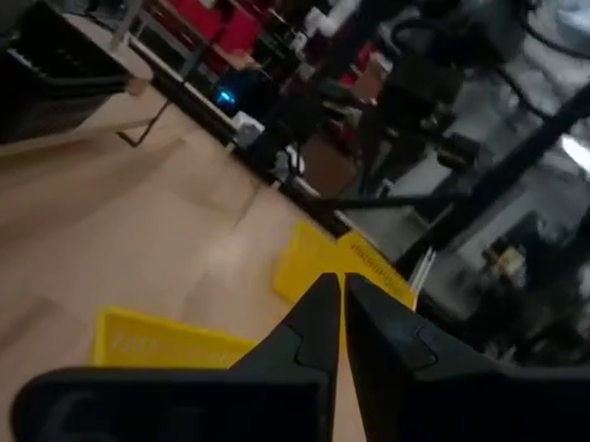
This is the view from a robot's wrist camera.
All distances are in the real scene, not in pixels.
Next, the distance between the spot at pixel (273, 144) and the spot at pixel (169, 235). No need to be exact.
around 0.38 m
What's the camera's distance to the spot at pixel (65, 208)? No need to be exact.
around 0.34 m
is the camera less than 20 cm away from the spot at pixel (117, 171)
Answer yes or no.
no
